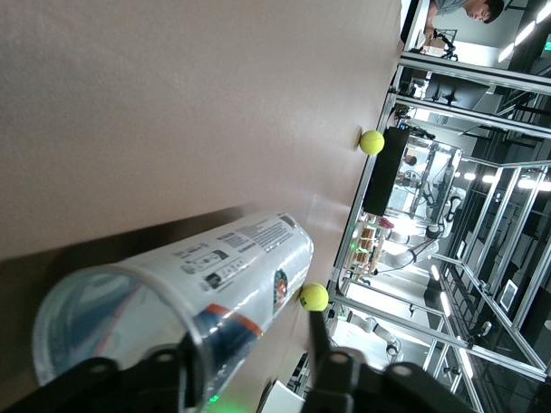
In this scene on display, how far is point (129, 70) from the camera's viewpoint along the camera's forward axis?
0.483 ft

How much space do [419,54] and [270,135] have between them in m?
1.140

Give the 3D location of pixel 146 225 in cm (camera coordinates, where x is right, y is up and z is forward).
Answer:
(-6.9, -1.0, 19.0)

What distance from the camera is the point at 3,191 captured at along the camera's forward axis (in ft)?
0.375

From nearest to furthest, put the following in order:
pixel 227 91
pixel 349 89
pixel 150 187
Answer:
pixel 150 187 → pixel 227 91 → pixel 349 89

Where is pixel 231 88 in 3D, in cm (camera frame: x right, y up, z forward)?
(-2.9, 7.7, 23.1)

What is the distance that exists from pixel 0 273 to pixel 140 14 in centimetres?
11.1

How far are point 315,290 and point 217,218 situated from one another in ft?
1.895

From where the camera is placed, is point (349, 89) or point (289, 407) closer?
point (349, 89)

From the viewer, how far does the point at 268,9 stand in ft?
0.803

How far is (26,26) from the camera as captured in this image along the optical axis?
10.6 centimetres

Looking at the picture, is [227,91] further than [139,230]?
Yes

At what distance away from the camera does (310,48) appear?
1.159ft

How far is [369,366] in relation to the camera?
0.393 feet

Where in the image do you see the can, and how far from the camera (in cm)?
(186, 301), 13.4 cm

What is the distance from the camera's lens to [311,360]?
0.445ft

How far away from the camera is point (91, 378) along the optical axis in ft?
0.349

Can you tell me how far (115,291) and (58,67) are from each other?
95 mm
